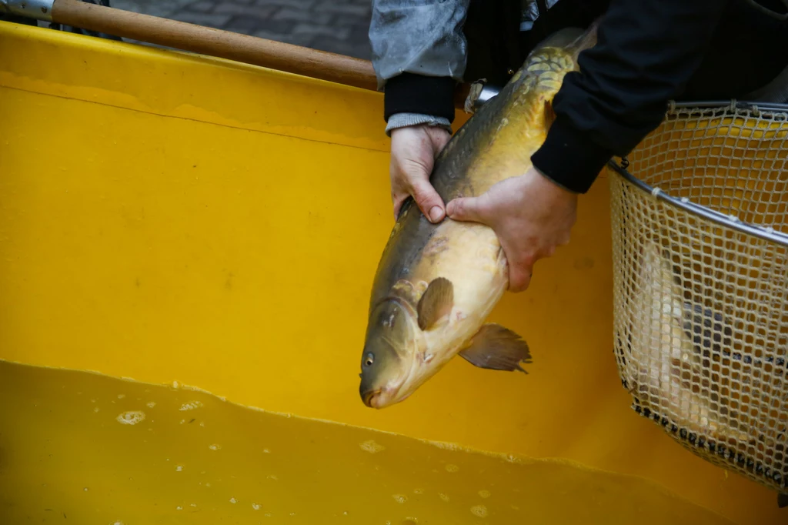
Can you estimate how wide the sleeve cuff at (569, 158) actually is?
0.08 metres
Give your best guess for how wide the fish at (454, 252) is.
0.15 metres
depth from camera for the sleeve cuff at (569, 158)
1.35 metres
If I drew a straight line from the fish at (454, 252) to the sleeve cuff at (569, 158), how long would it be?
0.19 metres
